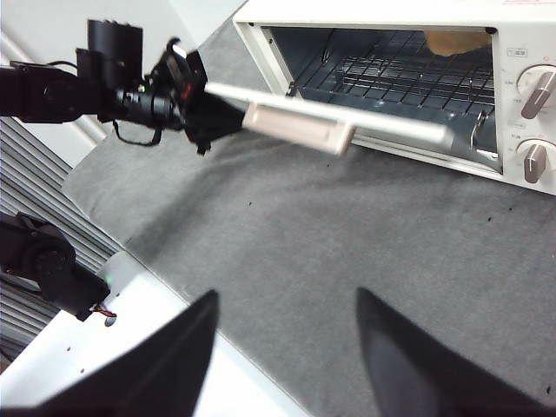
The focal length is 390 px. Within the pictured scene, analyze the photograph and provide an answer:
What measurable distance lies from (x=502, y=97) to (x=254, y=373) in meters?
0.345

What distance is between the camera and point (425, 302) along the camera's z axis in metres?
0.380

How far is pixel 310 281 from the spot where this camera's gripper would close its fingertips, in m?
0.328

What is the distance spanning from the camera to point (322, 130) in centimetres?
36.4

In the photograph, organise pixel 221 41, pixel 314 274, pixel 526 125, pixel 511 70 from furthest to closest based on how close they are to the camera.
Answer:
pixel 221 41
pixel 314 274
pixel 526 125
pixel 511 70

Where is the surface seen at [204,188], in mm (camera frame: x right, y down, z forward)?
(-128, -29, 621)

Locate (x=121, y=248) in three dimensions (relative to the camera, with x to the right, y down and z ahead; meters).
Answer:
(-0.264, 0.067, 0.633)

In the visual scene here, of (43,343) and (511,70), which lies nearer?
(511,70)

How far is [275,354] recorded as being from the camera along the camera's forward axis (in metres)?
0.412

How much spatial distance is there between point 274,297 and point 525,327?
24.7 centimetres

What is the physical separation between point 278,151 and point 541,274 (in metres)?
0.375

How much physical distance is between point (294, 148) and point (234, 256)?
0.189 m

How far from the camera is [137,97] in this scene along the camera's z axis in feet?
1.499

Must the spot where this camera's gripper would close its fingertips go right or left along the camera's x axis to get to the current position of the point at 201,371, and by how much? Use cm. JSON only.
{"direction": "left", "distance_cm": 2.3}

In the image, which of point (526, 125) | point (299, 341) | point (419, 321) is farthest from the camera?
point (299, 341)

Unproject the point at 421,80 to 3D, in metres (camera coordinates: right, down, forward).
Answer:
(0.183, -0.170, 0.527)

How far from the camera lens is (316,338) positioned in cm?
40.3

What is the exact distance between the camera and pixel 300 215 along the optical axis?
510 millimetres

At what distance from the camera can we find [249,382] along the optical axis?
40.6cm

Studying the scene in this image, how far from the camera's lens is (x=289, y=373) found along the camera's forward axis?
0.394 meters

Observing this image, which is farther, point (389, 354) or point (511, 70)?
point (511, 70)

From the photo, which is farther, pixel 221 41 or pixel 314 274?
pixel 221 41

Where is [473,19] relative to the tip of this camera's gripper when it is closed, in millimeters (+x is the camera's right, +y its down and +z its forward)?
(133, -163, 156)

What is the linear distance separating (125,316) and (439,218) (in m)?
0.417

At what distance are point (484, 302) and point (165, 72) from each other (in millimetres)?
414

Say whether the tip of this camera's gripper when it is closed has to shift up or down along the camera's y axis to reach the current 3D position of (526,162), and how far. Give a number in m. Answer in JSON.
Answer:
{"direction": "up", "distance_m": 0.067}

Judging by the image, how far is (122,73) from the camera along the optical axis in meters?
0.451
